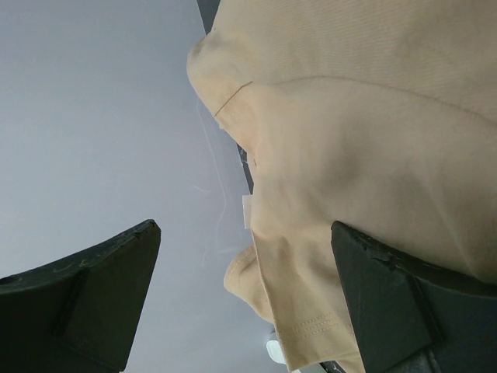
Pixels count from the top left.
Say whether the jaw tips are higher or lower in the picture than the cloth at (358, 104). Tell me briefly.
In the picture, the jaw tips appear lower than the cloth at (358, 104).
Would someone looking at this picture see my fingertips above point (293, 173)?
No.
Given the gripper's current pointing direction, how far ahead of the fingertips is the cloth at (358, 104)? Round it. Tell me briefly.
The approach-axis offset between the TCP and the cloth at (358, 104) is 0.01 m.
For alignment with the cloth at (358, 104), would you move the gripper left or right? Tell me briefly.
The cloth at (358, 104) is positioned to the gripper's right.
